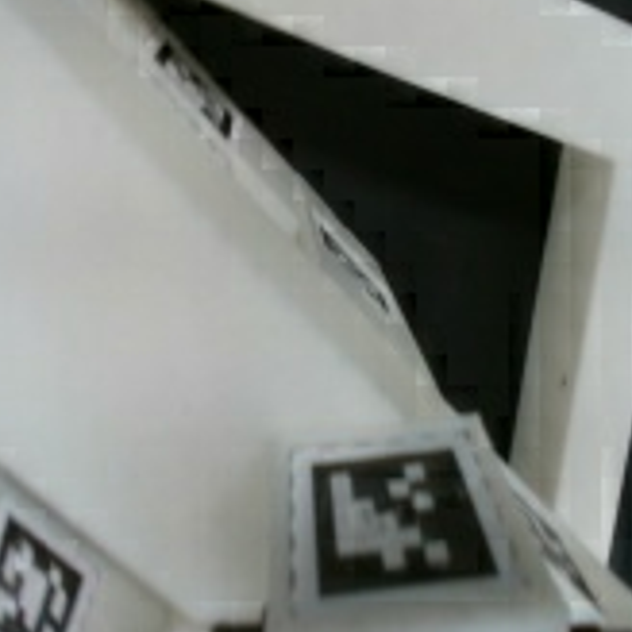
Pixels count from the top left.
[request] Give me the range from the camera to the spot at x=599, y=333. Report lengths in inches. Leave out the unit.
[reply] 6.5
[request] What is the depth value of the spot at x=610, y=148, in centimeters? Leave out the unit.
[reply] 15.8
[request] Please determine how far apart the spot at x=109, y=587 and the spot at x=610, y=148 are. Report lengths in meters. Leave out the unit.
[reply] 0.148
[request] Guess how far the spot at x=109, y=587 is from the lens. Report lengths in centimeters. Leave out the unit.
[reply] 16.5
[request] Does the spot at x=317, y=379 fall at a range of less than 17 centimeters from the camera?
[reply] Yes
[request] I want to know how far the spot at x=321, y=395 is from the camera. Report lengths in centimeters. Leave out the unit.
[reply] 9.2
